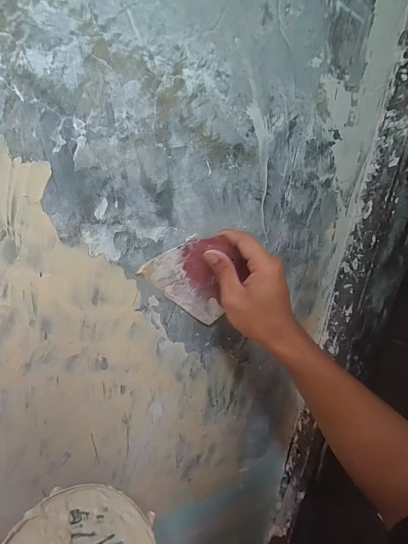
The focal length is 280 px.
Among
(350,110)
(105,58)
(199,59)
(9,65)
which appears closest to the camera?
(9,65)

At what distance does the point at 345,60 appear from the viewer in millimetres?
322

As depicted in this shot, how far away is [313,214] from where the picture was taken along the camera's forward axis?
0.39 meters

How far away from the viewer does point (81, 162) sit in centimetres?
25.9

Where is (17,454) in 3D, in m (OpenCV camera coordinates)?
(-0.229, 0.224, 0.339)

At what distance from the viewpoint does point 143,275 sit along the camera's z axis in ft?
1.05

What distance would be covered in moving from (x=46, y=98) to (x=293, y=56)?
25.3 centimetres

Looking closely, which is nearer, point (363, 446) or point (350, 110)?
point (363, 446)

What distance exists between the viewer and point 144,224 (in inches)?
11.91

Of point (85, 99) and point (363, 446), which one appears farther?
point (363, 446)

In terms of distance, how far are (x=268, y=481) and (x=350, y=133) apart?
2.188 ft

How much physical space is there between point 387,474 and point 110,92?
44.9 centimetres

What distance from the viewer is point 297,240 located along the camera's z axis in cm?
39.1

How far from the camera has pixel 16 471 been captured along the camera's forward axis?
345mm

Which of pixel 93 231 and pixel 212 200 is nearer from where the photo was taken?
pixel 93 231

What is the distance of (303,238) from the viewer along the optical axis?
0.40 meters

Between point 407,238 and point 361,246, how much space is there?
0.07m

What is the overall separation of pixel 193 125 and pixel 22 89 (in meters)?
0.15

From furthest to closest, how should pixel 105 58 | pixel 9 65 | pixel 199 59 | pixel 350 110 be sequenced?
1. pixel 350 110
2. pixel 199 59
3. pixel 105 58
4. pixel 9 65

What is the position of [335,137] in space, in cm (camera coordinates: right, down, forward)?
(16.8, -17.1, 35.3)

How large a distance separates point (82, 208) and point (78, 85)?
10.5cm

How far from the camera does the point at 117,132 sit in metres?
0.26

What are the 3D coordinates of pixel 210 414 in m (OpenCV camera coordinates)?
(0.011, 0.231, 0.448)
